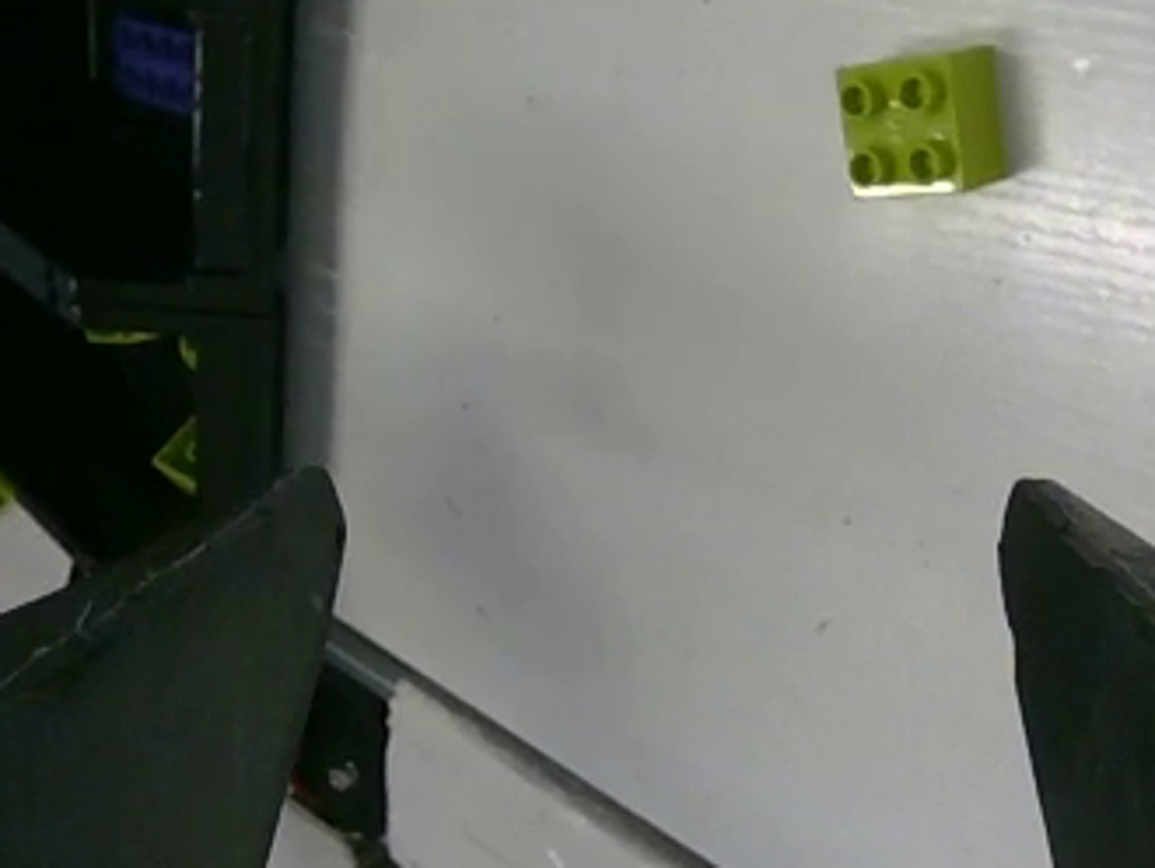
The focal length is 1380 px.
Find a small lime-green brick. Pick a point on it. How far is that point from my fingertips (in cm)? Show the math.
Where the fingertips would meet: at (663, 507), depth ≈ 14.9 cm
Small lime-green brick: at (922, 131), depth ≈ 31.2 cm
Ahead = object depth - fingertip depth = 31.2 - 14.9 = 16.3 cm
Right of the fingertips ≈ 5.3 cm
Down from the fingertips ≈ -6.5 cm
Straight-line distance = sqrt(ahead^2 + right^2 + down^2) = sqrt(16.3^2 + 5.3^2 + (-6.5)^2) = 18.3 cm
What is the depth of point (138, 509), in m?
0.565
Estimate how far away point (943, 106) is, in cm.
30.7
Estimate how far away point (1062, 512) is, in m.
0.129
